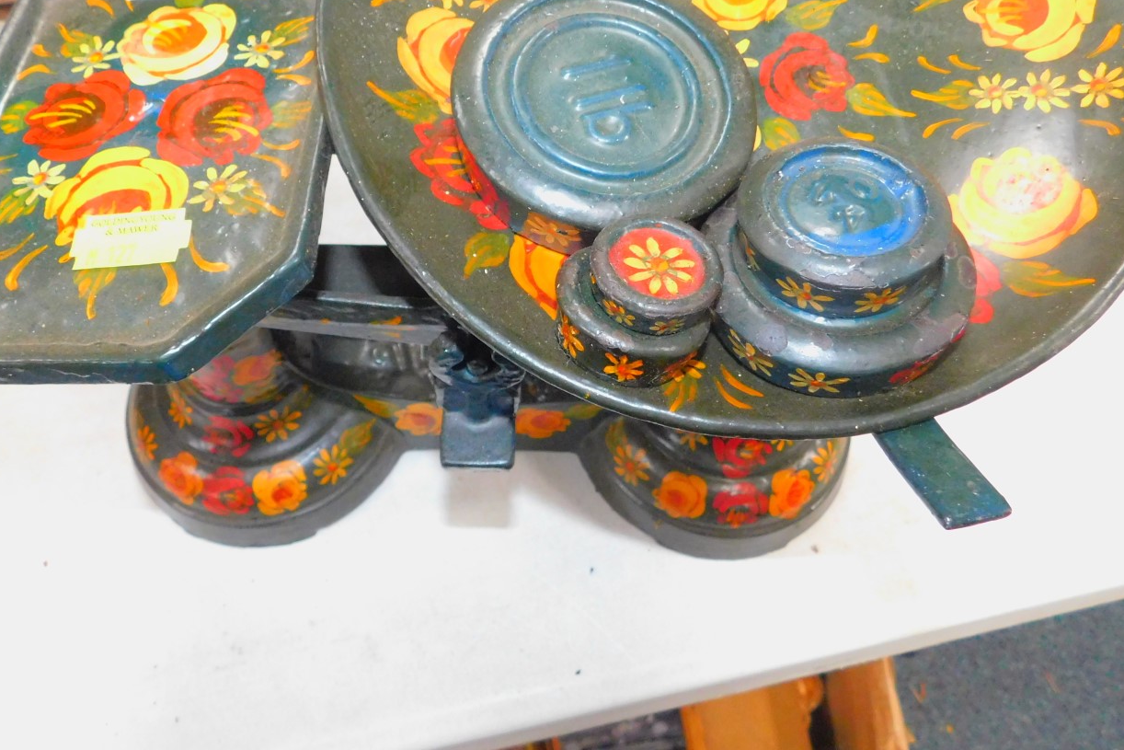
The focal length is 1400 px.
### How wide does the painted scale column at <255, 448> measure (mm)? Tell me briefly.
84 mm wide.

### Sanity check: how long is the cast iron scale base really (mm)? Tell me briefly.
Around 223 mm, longest side.

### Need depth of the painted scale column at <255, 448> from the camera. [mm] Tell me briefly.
It's roughly 439 mm from the lens.

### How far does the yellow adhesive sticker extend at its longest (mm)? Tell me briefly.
That's around 33 mm.

